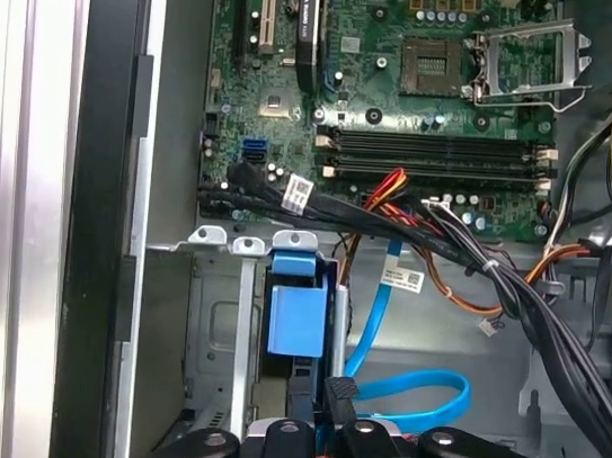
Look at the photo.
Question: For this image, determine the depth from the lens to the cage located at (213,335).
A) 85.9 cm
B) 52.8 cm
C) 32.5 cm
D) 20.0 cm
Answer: C) 32.5 cm

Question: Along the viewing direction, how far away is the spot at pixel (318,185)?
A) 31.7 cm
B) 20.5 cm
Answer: A) 31.7 cm

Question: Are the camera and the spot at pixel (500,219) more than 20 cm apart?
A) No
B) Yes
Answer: B) Yes

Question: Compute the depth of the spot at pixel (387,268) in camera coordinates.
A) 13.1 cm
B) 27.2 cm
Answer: B) 27.2 cm

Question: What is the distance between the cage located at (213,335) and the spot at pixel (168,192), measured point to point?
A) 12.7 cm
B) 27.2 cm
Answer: A) 12.7 cm

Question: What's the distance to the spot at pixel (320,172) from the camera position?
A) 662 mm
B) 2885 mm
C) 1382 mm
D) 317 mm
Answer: D) 317 mm

